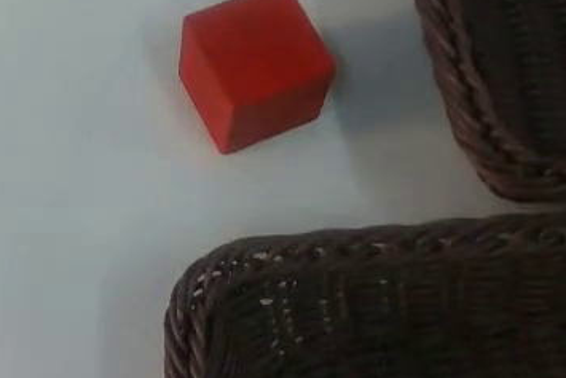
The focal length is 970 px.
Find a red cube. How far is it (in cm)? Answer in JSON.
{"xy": [254, 63], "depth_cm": 40.9}
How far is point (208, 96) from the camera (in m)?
0.43
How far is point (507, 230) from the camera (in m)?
0.36
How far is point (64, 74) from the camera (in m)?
0.46
